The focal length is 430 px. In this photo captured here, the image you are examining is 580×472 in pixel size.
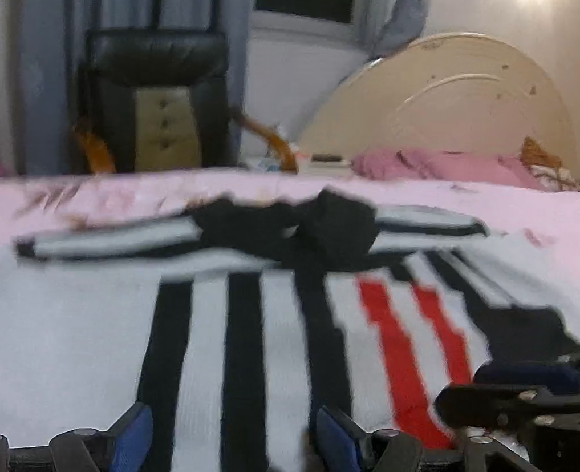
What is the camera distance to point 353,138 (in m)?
1.762

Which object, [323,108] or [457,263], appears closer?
[457,263]

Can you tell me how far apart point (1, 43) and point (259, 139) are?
103.6 cm

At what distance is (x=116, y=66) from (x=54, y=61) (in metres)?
0.275

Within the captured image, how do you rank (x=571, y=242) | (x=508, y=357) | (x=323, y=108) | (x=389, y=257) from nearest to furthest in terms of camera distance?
(x=508, y=357), (x=389, y=257), (x=571, y=242), (x=323, y=108)

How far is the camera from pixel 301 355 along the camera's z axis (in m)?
0.188

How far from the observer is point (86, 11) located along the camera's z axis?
1.112m

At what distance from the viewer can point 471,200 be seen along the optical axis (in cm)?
47.2

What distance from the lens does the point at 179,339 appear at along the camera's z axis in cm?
18.8

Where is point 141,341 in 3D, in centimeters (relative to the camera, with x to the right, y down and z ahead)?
(-6.9, 4.8, 18.5)

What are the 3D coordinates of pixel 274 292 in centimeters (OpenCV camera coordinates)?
(-0.9, 3.1, 23.1)

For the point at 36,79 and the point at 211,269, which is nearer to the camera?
the point at 211,269

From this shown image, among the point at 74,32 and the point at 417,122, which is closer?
the point at 74,32

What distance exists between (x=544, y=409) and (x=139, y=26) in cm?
147.1

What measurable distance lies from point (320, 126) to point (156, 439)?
165.0cm

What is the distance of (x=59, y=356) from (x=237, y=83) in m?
1.353

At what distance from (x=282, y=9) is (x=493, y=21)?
3.421 ft

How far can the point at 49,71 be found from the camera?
3.784 ft

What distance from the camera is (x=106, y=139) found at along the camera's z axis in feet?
3.695

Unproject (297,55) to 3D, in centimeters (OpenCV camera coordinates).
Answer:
(4.6, -72.1, 159.9)

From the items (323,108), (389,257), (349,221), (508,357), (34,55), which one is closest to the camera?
(508,357)

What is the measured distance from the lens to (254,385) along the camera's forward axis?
0.553 ft

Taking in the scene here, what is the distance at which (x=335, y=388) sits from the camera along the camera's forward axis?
173mm
